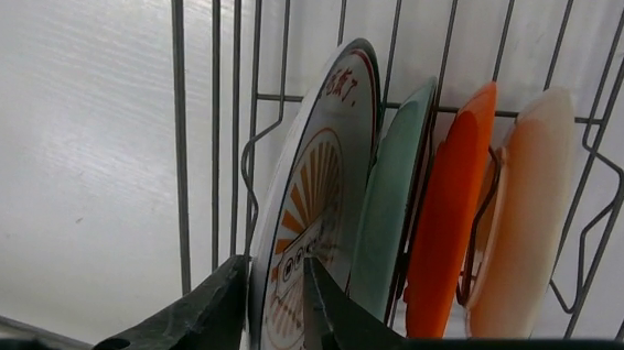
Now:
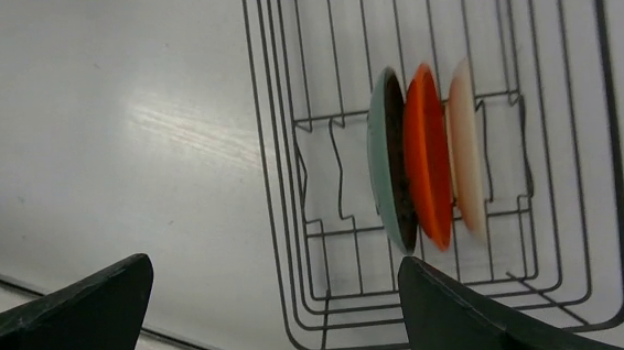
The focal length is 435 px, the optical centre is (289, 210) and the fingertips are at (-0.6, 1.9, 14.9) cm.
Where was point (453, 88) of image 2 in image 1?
[521, 137]
